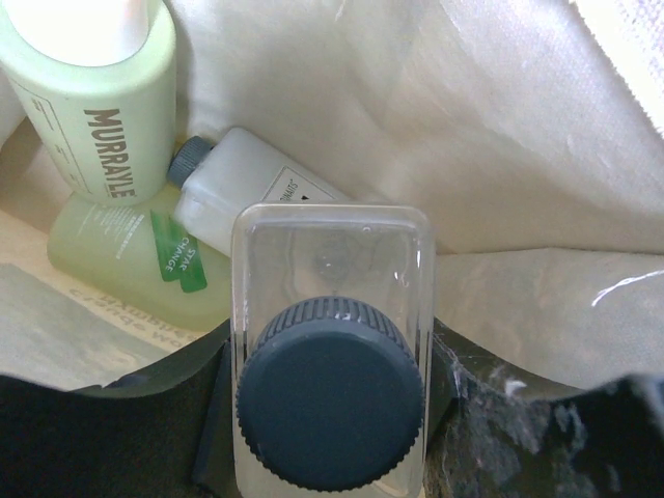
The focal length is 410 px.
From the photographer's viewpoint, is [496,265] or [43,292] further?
[43,292]

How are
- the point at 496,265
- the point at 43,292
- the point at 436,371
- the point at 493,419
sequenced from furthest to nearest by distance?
the point at 43,292 → the point at 496,265 → the point at 436,371 → the point at 493,419

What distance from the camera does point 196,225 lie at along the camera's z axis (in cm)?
25.6

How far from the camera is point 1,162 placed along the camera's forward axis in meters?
0.275

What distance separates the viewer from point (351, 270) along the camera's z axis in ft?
0.354

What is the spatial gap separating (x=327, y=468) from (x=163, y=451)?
0.113 ft

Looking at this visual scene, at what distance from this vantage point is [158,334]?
10.16 inches

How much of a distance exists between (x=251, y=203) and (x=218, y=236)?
0.098ft

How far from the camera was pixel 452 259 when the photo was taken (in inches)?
9.98

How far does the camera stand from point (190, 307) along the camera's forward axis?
272 mm

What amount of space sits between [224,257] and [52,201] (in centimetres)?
14.2

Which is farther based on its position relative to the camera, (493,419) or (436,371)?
(436,371)

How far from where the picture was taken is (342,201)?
0.278 m

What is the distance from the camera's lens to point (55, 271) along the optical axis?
0.854ft

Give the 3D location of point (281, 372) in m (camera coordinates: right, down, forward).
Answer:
(-0.011, 0.023, 0.079)

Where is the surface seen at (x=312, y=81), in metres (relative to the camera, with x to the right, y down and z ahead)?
(-0.011, -0.083, 0.194)

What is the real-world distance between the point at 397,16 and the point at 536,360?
0.140 metres

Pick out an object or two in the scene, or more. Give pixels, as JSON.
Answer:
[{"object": "squat clear bottle", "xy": [331, 312]}]
